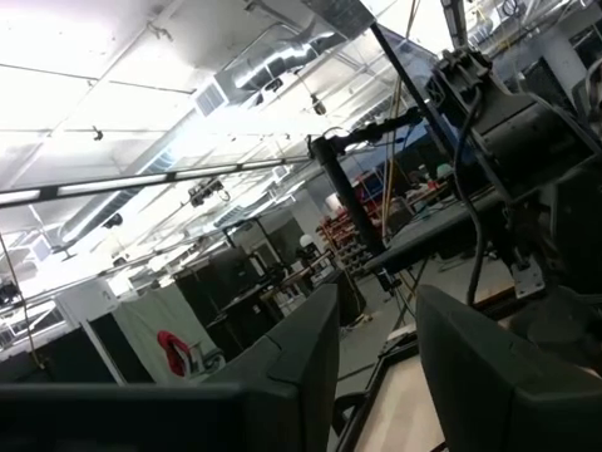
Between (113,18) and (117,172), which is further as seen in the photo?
(117,172)

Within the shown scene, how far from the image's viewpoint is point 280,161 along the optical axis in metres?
5.433

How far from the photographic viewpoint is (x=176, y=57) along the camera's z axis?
368.3cm

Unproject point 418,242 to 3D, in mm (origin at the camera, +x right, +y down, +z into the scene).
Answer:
(329, 47, 1110)

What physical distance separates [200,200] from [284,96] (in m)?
1.669

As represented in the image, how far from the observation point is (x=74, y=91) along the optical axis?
11.306 ft

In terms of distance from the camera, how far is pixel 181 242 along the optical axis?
17.863 feet

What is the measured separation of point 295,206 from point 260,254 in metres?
0.786

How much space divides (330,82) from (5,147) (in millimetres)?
3385

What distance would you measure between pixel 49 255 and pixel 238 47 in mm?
3166

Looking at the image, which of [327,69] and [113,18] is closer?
[113,18]

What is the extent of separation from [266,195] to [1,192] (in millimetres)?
2772

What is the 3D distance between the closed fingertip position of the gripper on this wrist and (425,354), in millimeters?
21

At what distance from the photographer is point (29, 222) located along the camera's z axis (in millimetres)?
4556

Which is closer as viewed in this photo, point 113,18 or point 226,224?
point 113,18

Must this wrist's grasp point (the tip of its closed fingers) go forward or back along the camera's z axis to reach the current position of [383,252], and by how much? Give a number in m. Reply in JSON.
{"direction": "forward", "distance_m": 1.052}

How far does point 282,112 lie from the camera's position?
16.858 feet

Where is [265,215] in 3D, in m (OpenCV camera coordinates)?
(-0.458, -0.140, 5.442)

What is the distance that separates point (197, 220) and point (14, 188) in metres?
1.945

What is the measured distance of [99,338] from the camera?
4.180m

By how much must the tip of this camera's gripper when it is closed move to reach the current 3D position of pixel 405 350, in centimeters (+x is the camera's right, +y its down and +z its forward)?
(19.1, 23.2, 69.1)

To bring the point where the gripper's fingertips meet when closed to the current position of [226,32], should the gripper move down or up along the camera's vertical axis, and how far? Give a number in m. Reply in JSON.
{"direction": "up", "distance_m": 1.741}

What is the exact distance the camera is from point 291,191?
5482 mm

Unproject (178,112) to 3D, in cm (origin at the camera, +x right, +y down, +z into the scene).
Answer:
(-128.4, -120.4, 445.1)

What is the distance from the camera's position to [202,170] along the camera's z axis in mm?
5051
